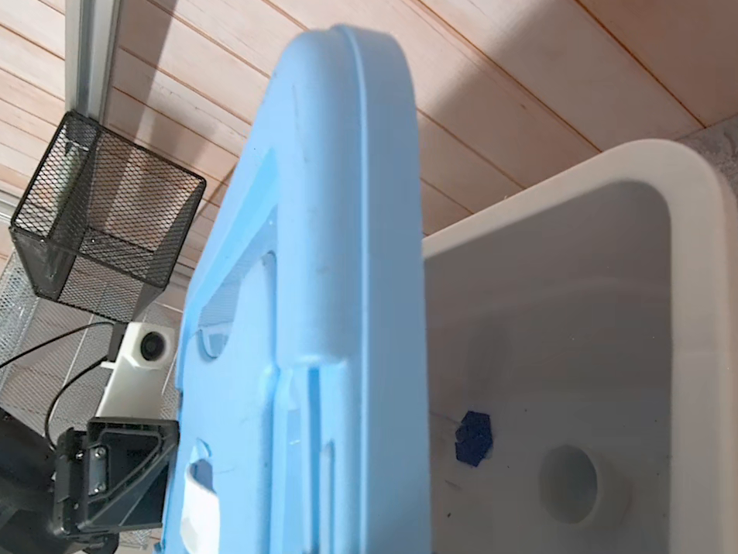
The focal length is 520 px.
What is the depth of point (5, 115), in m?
0.609
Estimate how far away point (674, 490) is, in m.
0.117
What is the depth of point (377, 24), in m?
0.349
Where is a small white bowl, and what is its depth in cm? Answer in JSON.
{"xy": [580, 483], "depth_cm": 29.8}
